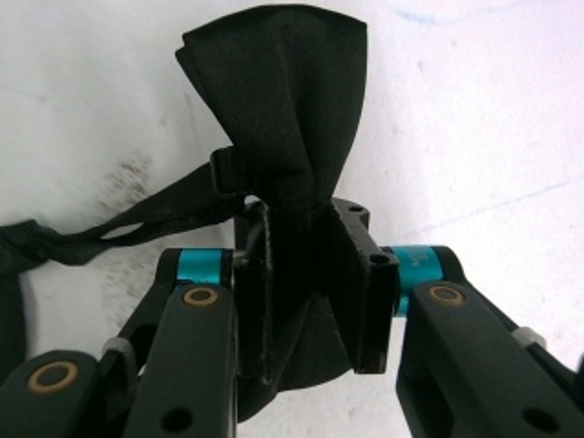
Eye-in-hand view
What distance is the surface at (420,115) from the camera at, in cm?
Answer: 14.7 centimeters from the camera.
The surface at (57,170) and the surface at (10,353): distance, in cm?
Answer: Roughly 5.6 centimeters.
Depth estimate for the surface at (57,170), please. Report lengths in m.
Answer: It's about 0.113 meters away.
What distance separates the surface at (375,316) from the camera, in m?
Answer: 0.078 meters from the camera.
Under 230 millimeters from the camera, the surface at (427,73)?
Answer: yep
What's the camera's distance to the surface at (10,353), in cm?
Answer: Approximately 11.0 centimeters.
